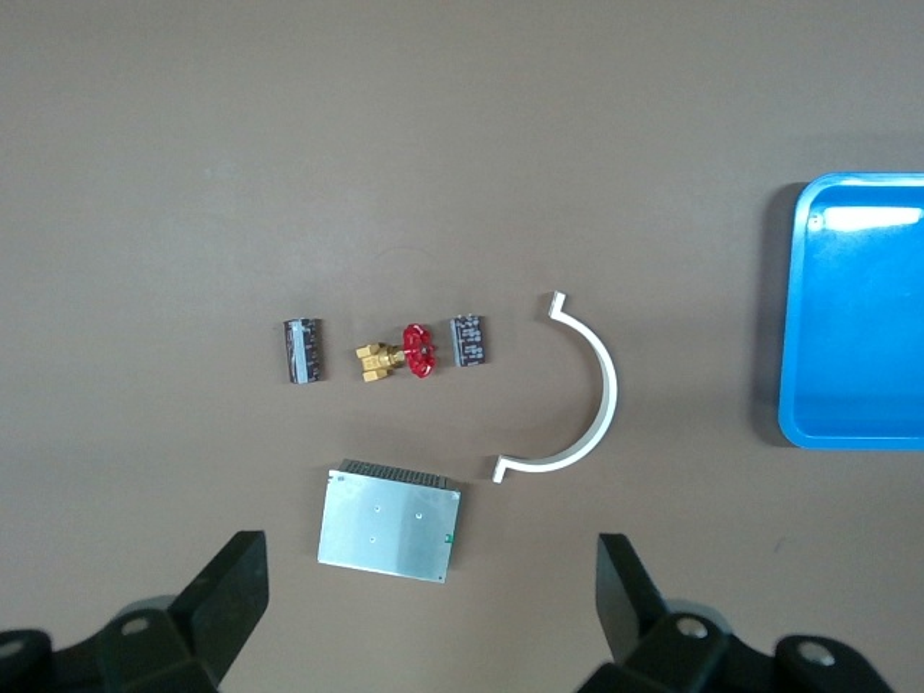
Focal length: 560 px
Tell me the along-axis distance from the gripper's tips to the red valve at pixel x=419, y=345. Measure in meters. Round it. 0.36 meters
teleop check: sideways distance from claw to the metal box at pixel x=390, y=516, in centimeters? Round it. left 6 centimeters
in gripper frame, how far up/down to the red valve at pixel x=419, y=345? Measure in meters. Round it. up 0.04 meters
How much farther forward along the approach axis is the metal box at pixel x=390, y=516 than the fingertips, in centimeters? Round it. 37 centimeters
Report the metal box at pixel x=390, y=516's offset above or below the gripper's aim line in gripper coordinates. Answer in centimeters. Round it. down 13 centimeters
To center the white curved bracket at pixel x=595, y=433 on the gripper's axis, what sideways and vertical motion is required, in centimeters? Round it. right 14 centimeters, then down 5 centimeters
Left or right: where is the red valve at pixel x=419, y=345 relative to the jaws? left
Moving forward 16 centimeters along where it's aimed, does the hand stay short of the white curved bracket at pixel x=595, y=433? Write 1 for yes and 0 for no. 1
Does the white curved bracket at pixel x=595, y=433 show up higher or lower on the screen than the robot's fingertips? higher
